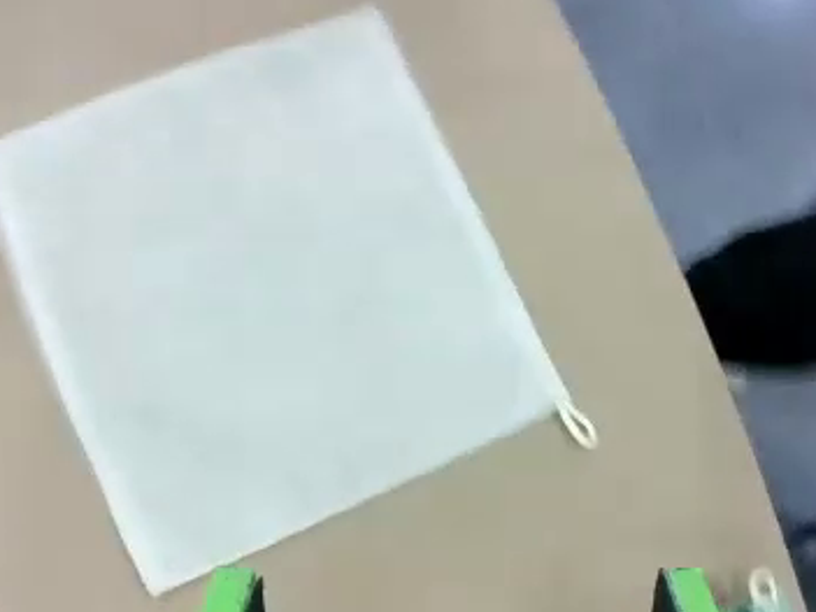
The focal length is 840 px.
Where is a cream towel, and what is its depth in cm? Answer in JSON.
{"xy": [270, 282], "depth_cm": 59.7}
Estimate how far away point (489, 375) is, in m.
0.624
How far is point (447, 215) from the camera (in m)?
0.636
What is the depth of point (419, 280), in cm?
62.2
